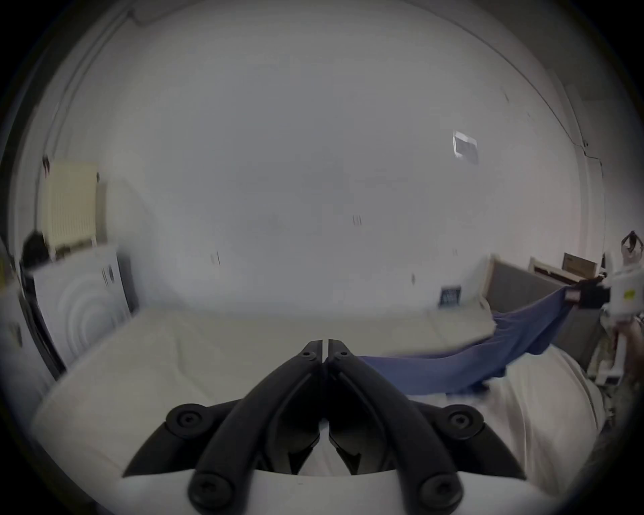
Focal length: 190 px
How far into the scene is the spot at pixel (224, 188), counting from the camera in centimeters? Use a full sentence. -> From the lens, the spot at pixel (224, 188) is about 72.7 cm away.
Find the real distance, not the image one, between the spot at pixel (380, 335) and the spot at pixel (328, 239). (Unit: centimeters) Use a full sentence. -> Measured point to point, the spot at pixel (380, 335) and the spot at pixel (328, 239) are 45.8 cm apart.
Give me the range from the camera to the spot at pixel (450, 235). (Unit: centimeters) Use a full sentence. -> The spot at pixel (450, 235) lies at roughly 87.9 cm from the camera.
